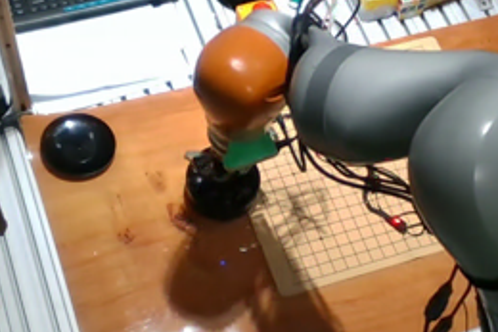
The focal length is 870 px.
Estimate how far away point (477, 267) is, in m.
0.865
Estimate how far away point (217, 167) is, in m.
1.440
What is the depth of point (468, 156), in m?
0.789
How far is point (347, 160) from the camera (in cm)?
97.8
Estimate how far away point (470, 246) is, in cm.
83.4
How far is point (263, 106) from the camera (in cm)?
108.6
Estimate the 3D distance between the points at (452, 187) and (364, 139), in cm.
16.7
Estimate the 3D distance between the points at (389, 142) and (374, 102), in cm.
4.9
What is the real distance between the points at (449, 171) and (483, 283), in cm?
15.5
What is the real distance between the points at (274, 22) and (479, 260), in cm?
44.6
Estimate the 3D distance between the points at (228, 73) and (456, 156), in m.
0.364
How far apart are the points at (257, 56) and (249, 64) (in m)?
0.017
